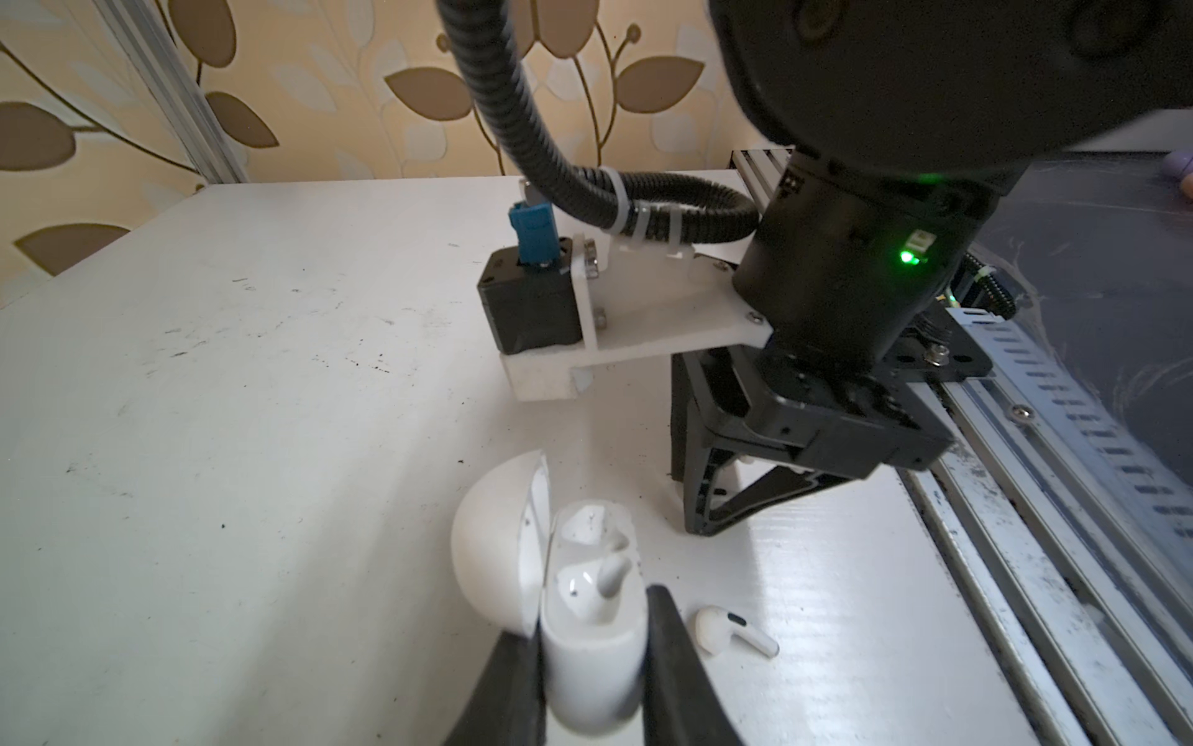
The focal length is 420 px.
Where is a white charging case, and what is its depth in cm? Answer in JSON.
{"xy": [557, 576], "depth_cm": 7.9}
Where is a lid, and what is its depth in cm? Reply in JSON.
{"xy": [503, 514], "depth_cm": 8.2}
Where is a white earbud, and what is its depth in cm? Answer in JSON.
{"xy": [718, 623], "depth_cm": 17.1}
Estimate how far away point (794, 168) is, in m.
0.13
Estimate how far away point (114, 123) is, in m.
0.48
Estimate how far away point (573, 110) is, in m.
0.55
